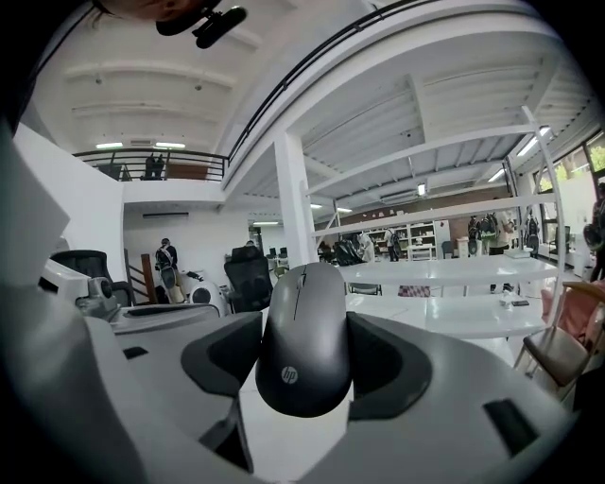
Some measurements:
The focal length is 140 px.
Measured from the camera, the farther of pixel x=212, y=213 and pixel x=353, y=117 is pixel x=212, y=213.
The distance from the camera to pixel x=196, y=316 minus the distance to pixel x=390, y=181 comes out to -1.2 meters.
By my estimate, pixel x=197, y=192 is 2.6 meters from the camera.
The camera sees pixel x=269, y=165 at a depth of 2.1 meters.
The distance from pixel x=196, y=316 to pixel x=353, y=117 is 2.2 meters.
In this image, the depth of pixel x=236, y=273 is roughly 1.4 meters.
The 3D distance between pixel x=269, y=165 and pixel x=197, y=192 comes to 1.9 meters.
